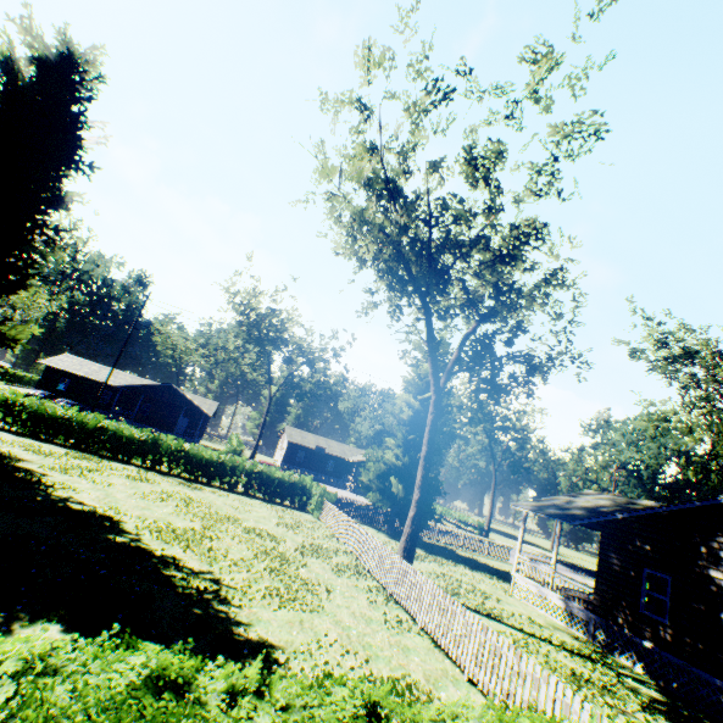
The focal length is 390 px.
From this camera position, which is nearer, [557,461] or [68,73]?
[68,73]

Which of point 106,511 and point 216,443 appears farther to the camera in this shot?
point 216,443

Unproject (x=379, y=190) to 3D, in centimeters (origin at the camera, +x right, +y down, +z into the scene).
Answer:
(96, -886, 2014)

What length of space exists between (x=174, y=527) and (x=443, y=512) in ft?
168

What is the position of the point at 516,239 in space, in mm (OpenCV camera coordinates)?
(5620, -4422, 14038)

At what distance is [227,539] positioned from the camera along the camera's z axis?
15.0 m

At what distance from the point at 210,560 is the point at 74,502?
5664 mm

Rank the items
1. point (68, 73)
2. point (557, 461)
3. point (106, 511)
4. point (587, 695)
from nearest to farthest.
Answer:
point (587, 695)
point (106, 511)
point (68, 73)
point (557, 461)

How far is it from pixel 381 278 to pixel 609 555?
16977mm

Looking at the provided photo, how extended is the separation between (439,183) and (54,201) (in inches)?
782

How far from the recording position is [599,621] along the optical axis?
16.3 m

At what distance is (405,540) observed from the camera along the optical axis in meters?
17.2

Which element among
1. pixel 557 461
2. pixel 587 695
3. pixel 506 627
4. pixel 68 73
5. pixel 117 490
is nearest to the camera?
pixel 587 695

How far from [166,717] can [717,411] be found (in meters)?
37.3

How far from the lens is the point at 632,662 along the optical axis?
48.3ft

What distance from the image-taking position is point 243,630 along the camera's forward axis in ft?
28.2

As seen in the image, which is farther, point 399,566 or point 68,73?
point 68,73

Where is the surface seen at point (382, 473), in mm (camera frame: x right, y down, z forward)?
(1628, 8738, 30488)

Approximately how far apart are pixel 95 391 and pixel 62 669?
57.3m

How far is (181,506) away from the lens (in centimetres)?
1765

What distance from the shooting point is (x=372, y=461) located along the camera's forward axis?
31113mm

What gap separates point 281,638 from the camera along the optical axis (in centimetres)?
878

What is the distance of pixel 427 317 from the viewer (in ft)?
65.6
